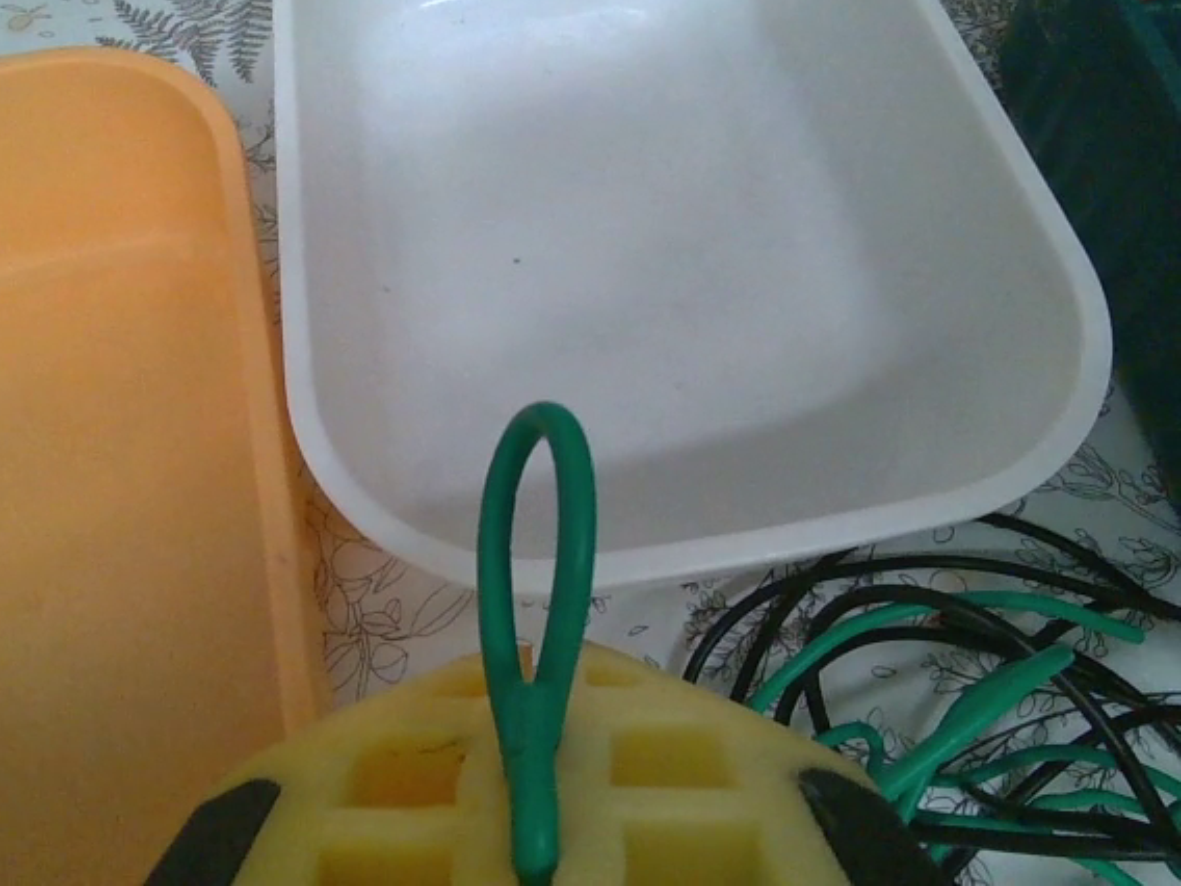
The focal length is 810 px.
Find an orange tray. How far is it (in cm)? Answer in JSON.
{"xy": [84, 614], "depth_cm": 20.0}
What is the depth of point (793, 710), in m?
0.18
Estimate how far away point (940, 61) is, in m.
0.19
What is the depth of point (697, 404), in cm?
22.0
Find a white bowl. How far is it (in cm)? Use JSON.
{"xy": [662, 159], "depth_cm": 25.9}
